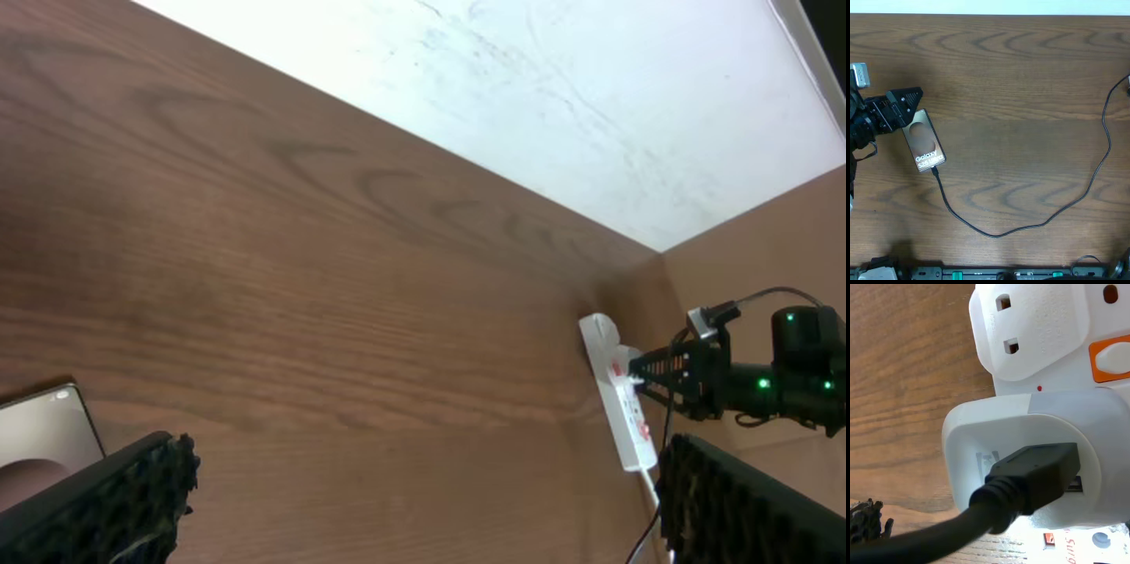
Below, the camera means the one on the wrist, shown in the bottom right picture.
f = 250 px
deeper of the orange switch near x=1122, y=357 and the white adapter near x=1065, y=424 = orange switch
nearest to cam (pixel x=893, y=461|pixel x=1071, y=425) = pixel x=1071, y=425
depth to pixel x=932, y=432 (m) = 0.168
farther one between pixel x=1057, y=413 and pixel x=1035, y=343 = pixel x=1035, y=343
